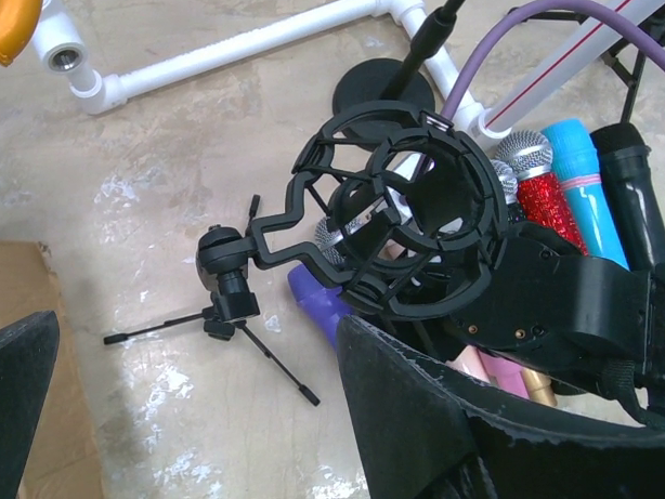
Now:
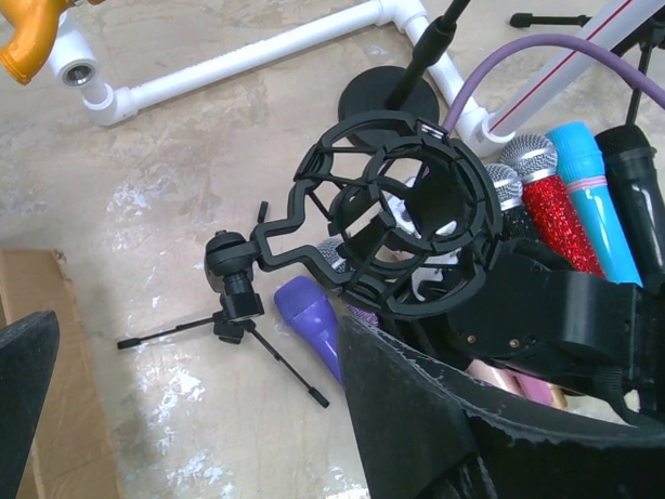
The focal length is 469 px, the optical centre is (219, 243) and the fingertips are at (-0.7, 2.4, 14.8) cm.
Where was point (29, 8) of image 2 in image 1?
out of view
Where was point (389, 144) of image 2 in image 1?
[393, 136]
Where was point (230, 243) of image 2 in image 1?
[224, 238]
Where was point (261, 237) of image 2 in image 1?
[257, 233]
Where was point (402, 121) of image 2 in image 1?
[406, 112]
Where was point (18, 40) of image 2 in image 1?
out of view
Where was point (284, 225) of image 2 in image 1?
[282, 220]
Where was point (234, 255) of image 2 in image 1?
[229, 251]
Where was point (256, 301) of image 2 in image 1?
[251, 301]
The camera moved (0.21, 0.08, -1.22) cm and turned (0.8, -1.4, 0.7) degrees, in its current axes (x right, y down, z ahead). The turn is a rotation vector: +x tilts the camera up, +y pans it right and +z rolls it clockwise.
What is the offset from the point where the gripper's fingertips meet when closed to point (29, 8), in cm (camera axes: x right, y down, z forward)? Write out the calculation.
Match in image 1: out of view, so can't triangulate
Estimated depth: about 22.6 cm
Right of the camera: about -9.3 cm
Down from the camera: about -11.5 cm
Offset = (right, down, depth) - fingertips = (-9.3, -11.5, 22.6) - (-0.7, 2.4, 14.8) = (-8.6, -13.9, 7.8) cm
Would closing now pinch that exact spot? no
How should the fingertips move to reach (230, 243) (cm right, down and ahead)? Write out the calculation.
Match in image 1: (224, 238)
Lens distortion: small
Corrected for the turn = (224, 238) rotated by (-0.8, 1.4, -0.7) degrees = (235, 244)
Disparity in x = 235 - 230 = 5 px, too small to triangulate
Estimated depth: about 18.4 cm
Right of the camera = (x - centre x) * depth / focal length = (230 - 219) * 18.4 / 469 = 0.4 cm
Down from the camera = (y - centre y) * depth / focal length = (243 - 243) * 18.4 / 469 = 0.0 cm
Offset = (right, down, depth) - fingertips = (0.4, 0.0, 18.4) - (-0.7, 2.4, 14.8) = (1.1, -2.4, 3.6) cm
Would closing now pinch that exact spot? no
